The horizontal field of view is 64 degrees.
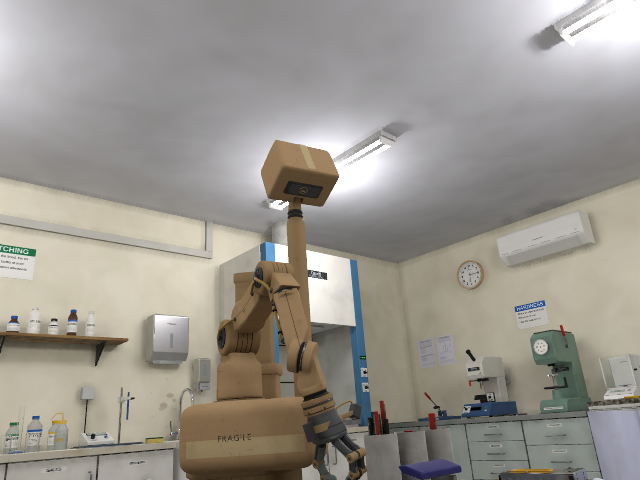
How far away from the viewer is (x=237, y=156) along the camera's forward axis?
3.484 meters

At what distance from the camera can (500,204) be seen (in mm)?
4606

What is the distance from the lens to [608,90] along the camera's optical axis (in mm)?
3049

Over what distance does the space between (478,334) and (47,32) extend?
4418mm

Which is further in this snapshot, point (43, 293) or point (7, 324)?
point (43, 293)

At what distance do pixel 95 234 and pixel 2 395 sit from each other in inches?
48.20

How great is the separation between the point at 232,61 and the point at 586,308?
3.605 m

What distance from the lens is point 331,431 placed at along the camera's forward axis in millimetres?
884

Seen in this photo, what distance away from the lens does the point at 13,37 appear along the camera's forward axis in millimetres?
2336

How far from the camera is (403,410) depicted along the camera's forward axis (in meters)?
5.441

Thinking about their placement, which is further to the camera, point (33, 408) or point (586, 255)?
point (586, 255)

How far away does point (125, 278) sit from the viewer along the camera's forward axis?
389.1 centimetres

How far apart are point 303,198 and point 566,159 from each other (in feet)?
10.138

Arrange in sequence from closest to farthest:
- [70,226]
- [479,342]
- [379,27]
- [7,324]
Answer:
[379,27], [7,324], [70,226], [479,342]

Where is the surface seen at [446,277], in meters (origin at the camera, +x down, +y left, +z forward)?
(0.406, -1.369, 5.566)

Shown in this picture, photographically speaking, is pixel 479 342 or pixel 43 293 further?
pixel 479 342

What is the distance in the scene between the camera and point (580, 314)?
444.5 centimetres

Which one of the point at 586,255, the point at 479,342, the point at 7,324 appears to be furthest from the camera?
the point at 479,342

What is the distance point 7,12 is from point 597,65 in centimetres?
292.2

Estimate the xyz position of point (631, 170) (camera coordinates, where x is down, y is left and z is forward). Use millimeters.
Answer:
(-557, -2495, 4119)

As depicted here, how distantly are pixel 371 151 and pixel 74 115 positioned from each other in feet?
6.007

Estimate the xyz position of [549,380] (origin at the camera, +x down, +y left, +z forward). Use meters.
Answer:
(1.242, -2.029, 4.547)

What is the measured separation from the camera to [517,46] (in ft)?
8.615
